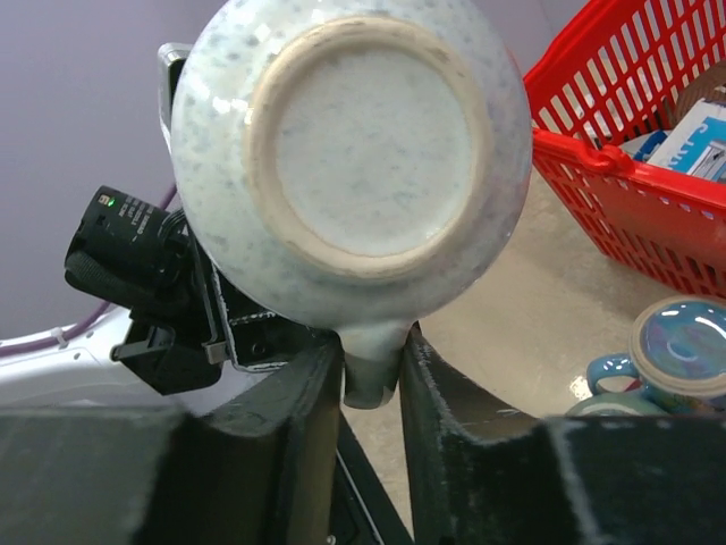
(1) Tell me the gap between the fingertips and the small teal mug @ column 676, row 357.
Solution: 287 millimeters from the fingertips.
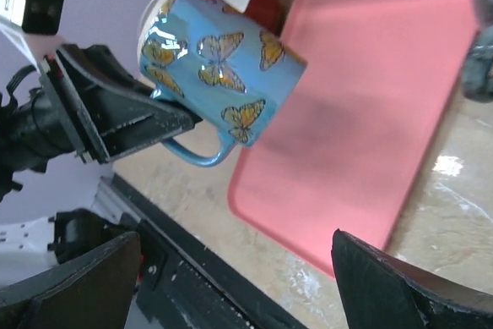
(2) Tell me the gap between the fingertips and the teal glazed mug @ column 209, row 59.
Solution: 145 millimeters from the fingertips.
